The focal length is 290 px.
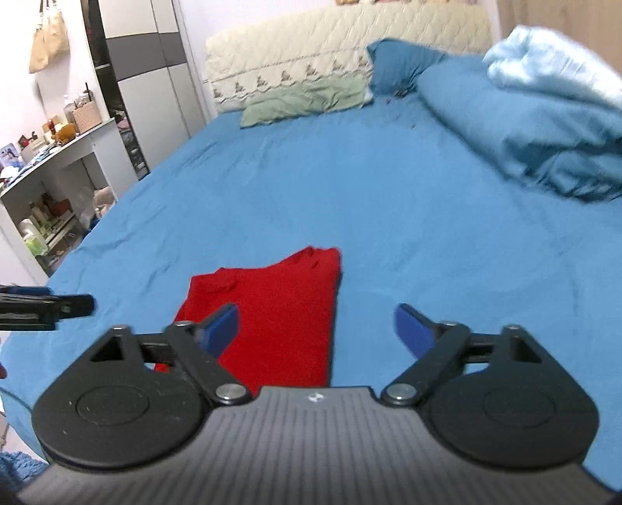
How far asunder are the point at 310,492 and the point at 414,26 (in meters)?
1.877

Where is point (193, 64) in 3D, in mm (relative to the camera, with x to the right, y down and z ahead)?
(-886, -1306, 1649)

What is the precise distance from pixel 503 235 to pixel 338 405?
0.463 m

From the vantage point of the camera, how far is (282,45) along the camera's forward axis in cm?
144.1

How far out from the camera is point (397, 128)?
2.951 ft

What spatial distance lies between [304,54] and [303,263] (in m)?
1.538

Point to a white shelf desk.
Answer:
[59, 167]

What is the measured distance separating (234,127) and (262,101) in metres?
0.195

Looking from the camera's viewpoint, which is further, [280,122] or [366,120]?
[280,122]

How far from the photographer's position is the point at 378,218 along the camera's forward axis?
20.58 inches

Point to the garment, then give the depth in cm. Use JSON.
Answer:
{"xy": [280, 310], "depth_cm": 38.0}

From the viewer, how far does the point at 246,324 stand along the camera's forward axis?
0.371 metres

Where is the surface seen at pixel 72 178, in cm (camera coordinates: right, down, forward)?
(-120.4, -33.2, 102.4)

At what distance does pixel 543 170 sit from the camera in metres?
0.457

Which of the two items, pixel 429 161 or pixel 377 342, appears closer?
pixel 377 342

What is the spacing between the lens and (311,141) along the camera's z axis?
37.36 inches

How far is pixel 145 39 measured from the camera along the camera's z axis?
112.6 cm

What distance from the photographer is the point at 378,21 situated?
4.184ft

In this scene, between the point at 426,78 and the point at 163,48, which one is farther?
the point at 163,48
